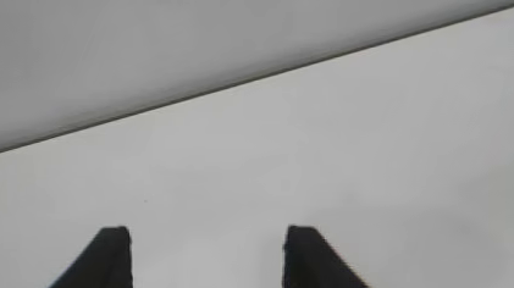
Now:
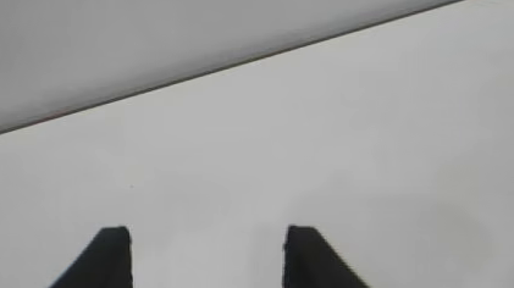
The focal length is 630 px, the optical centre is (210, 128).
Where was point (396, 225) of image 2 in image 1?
[404, 240]
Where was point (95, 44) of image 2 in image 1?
[107, 59]
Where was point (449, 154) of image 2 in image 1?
[460, 170]
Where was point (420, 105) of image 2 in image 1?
[431, 121]
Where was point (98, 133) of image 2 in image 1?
[110, 146]
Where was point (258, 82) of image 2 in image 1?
[268, 97]
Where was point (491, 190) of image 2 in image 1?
[502, 207]
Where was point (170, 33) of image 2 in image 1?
[180, 49]
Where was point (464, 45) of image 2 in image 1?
[477, 62]
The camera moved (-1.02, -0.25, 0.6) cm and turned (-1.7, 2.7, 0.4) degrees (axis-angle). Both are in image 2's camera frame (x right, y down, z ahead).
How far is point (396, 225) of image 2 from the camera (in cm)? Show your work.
In image 1: (404, 240)
Lens distortion: small
Corrected for the turn = (404, 240) rotated by (1.7, -2.7, -0.4) degrees = (372, 218)
Disparity in x = 372 - 396 = -24 px
Pixels from centre = 372 - 210 = 162 px
Depth = (focal length * move right - pixels from centre * move ahead) / disparity = (630 * (-1.02) - 162 * 0.6) / (-24) = (-642.6 - 97.2) / (-24) = -739.8 / (-24) = 30.8 cm
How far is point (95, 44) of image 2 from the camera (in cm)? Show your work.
In image 1: (107, 59)
Lens distortion: small
Corrected for the turn = (107, 59) rotated by (1.7, -2.7, -0.4) degrees = (75, 40)
Disparity in x = 75 - 95 = -20 px
Pixels from centre = 75 - 210 = -135 px
Depth = (focal length * move right - pixels from centre * move ahead) / disparity = (630 * (-1.02) - (-135) * 0.6) / (-20) = (-642.6 - (-81)) / (-20) = -561.6 / (-20) = 28.1 cm
